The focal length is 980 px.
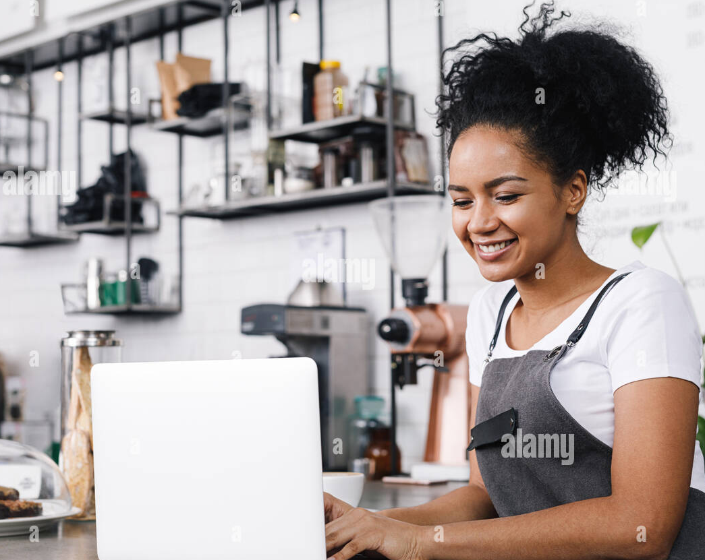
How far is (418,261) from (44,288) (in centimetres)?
245

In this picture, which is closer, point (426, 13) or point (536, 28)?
point (536, 28)

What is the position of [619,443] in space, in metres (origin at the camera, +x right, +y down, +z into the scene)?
(0.31, 0.19, 1.15)

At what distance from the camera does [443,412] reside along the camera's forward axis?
255 centimetres

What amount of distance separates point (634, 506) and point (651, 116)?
58 centimetres

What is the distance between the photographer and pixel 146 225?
4268 mm

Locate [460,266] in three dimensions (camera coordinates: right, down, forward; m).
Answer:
(0.36, -0.05, 3.30)

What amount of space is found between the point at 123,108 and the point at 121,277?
74 cm

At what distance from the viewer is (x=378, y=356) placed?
3469 mm

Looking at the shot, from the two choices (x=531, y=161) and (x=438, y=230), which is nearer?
(x=531, y=161)

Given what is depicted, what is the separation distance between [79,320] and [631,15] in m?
2.81

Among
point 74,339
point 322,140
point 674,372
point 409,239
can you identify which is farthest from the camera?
point 322,140

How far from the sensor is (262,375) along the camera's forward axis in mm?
1050

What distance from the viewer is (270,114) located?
11.7 ft

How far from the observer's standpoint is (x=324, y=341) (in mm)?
3249

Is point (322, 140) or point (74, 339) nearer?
point (74, 339)

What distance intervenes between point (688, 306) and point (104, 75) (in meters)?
3.57

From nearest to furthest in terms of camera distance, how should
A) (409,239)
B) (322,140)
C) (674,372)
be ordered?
(674,372)
(409,239)
(322,140)

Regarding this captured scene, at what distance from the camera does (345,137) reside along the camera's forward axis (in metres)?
3.46

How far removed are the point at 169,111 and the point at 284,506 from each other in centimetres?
312

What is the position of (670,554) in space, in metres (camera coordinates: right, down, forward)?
(0.38, 0.33, 1.17)

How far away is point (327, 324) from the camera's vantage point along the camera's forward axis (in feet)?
10.6

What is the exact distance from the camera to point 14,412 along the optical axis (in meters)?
4.48
